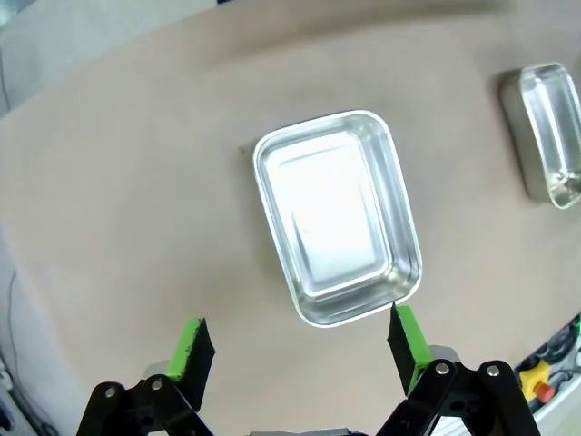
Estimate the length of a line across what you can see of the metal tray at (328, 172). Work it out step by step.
Actual span ≈ 18.8 cm
Opposite edges: (313, 120), (367, 314)
Span in the image = √((367 - 313)² + (314 - 120)²) = 201 px
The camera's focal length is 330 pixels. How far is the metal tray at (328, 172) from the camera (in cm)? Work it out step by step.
Distance from the camera = focal length · actual span / span in the image = 330 · 18.8 / 201 = 30.9 cm
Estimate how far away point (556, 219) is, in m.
0.38
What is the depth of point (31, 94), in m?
1.07
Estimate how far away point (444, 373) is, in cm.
8.7
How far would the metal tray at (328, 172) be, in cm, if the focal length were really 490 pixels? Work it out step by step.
Distance from the camera = focal length · actual span / span in the image = 490 · 18.8 / 201 = 45.8 cm
